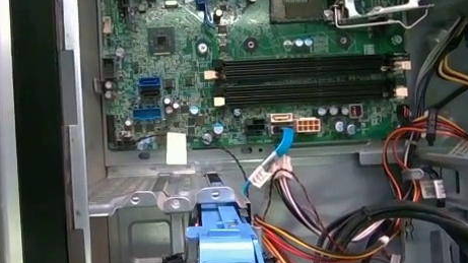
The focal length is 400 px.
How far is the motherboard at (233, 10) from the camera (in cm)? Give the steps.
Actual size: about 22.7 cm
Endpoints: (100, 13), (383, 7)
Size in the image = sqrt((383 - 100)^2 + (13 - 7)^2) = 283 px
Depth = focal length * actual size / size in the image = 400 * 22.7 / 283 = 32.1 cm
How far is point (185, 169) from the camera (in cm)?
32.7
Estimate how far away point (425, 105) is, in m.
0.340
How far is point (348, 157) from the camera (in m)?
0.342
